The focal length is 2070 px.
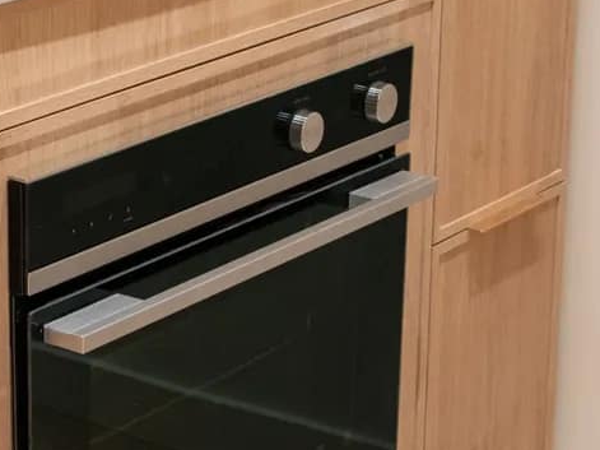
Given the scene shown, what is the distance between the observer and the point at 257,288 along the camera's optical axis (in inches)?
83.6

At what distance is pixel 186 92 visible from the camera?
1.99 metres

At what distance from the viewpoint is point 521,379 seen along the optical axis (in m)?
2.71

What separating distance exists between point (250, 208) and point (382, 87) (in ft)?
0.77

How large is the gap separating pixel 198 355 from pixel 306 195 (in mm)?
228

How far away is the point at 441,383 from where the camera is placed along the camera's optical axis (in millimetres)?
2527

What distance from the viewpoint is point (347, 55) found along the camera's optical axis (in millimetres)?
2222

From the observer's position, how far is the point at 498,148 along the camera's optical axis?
254 centimetres

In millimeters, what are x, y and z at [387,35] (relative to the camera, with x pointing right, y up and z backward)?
(95, 206, -2274)

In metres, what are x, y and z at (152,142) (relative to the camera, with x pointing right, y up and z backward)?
(-0.14, 0.08, -1.92)

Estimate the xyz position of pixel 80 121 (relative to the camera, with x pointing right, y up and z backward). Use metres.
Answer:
(-0.20, 0.09, -1.86)

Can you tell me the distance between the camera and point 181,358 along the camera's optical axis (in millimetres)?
2026

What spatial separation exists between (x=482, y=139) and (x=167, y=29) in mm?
656

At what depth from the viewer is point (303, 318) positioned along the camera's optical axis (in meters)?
2.22

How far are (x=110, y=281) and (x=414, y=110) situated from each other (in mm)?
569

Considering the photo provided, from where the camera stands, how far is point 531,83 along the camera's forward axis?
2.59 m
